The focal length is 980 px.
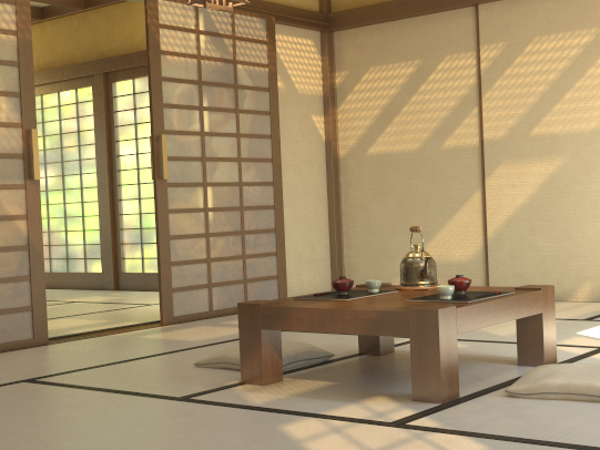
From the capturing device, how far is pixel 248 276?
735 cm

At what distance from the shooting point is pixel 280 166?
7.65 metres

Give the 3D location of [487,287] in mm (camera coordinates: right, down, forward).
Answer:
(864, 289, 4518)

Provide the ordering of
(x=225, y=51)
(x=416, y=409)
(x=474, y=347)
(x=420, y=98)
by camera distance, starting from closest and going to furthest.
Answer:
(x=416, y=409), (x=474, y=347), (x=225, y=51), (x=420, y=98)

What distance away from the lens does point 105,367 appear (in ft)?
16.0

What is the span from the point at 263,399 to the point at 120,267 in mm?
6473

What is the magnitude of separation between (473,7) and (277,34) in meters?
1.54

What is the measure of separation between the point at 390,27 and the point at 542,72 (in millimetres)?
1413

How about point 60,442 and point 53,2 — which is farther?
point 53,2

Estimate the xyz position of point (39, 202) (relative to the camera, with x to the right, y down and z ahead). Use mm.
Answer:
(-1558, -135, 5909)

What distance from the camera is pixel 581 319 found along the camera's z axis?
5.88m

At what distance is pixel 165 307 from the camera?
21.9ft

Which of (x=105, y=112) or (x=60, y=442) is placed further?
(x=105, y=112)

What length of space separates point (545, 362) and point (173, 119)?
3450 millimetres

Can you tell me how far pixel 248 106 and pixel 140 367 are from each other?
3.05 metres

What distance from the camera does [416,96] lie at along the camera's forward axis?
7.82 m

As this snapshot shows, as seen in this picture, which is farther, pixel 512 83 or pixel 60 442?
pixel 512 83

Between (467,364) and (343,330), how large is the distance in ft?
2.84

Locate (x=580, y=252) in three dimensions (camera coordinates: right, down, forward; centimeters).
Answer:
(200, 19, 698)

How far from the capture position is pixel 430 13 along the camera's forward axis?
7.70m

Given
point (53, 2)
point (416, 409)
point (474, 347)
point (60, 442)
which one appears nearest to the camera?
point (60, 442)

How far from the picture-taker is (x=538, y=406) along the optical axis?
3.48 metres

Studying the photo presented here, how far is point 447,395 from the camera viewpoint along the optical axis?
3630mm
